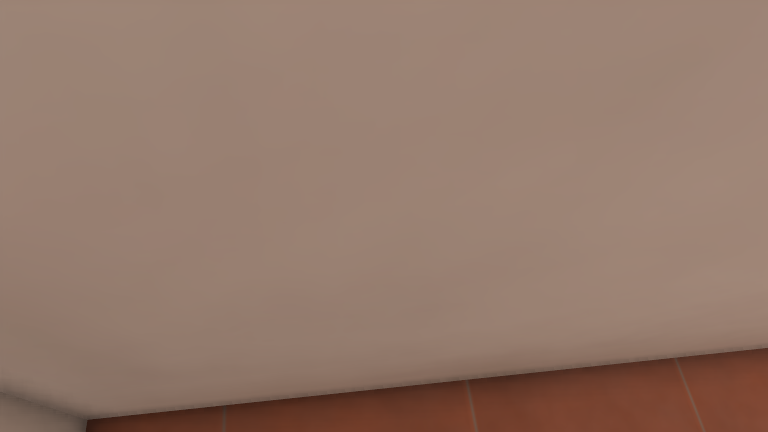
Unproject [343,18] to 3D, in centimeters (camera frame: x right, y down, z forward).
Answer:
(-1.0, -5.1, 12.8)

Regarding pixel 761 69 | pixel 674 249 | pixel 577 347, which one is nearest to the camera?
pixel 761 69

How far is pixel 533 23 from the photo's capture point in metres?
0.137

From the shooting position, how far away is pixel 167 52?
0.130 meters

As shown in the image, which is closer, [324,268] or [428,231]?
[428,231]

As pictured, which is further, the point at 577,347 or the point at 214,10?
the point at 577,347

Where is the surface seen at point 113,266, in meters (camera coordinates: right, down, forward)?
(-0.128, 0.024, 0.236)

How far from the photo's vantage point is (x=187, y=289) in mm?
271

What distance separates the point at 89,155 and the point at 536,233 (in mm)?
204

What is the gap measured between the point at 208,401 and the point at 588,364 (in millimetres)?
473

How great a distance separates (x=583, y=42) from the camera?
0.476ft

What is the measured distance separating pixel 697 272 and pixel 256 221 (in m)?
0.314

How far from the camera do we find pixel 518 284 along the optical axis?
1.084ft

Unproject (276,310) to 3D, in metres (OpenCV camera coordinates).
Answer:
(-0.069, 0.060, 0.318)

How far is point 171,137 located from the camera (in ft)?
0.525

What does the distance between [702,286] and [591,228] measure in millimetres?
192

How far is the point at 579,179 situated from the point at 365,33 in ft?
0.416

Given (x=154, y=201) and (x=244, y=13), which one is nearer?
(x=244, y=13)

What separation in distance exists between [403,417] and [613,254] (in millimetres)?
395

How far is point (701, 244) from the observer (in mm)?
305

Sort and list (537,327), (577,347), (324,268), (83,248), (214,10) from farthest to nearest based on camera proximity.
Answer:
1. (577,347)
2. (537,327)
3. (324,268)
4. (83,248)
5. (214,10)

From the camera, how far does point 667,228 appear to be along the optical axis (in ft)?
0.907

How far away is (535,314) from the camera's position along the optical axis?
40.2 cm
